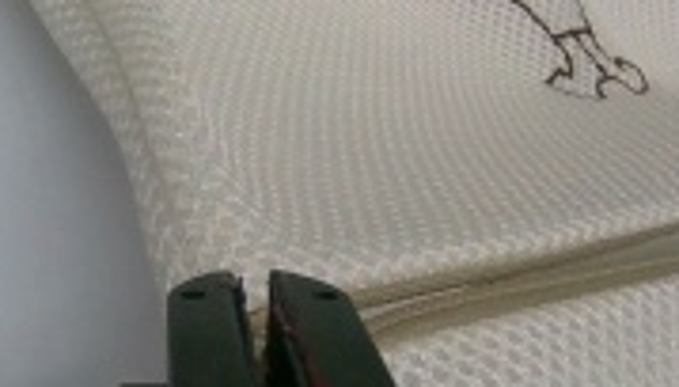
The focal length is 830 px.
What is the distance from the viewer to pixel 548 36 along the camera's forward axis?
30.6 cm

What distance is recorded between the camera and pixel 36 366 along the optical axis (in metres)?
0.160

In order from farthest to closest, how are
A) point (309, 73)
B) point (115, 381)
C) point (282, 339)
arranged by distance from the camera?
point (309, 73) → point (115, 381) → point (282, 339)

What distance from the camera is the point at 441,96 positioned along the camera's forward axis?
260mm

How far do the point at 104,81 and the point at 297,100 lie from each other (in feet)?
0.213

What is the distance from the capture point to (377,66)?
257 millimetres

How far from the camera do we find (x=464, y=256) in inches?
7.56

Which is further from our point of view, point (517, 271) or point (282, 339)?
point (517, 271)

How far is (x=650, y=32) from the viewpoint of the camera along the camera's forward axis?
1.121 ft

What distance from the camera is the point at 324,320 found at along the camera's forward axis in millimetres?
97

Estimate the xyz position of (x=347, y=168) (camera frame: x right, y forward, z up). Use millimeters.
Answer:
(1, 216, 6)

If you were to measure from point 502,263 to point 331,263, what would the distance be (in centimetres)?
4.4

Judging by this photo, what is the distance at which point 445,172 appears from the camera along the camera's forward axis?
8.90 inches

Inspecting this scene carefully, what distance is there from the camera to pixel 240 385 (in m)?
0.082

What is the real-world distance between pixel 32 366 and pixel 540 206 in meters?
0.131

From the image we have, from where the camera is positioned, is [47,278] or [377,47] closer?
[47,278]

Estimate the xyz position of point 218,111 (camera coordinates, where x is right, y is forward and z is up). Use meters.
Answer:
(-0.032, 0.214, 0.021)

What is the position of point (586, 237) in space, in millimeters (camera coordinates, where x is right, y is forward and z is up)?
(57, 213, -11)

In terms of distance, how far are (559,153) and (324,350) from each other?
0.574 feet

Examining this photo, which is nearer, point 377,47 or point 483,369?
point 483,369

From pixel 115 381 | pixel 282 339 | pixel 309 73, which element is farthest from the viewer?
pixel 309 73

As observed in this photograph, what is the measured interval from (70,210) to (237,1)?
0.295 feet

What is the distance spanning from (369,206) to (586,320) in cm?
5.5
